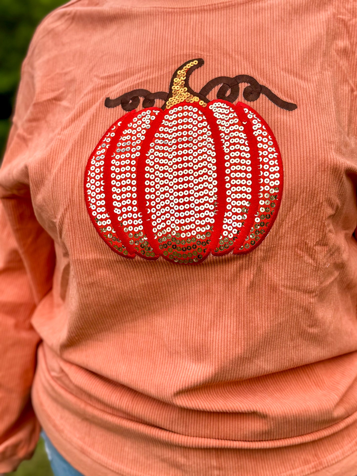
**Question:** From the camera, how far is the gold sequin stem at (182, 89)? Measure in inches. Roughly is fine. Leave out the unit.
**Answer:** 33

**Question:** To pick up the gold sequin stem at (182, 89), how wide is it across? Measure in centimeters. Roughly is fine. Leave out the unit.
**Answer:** 5

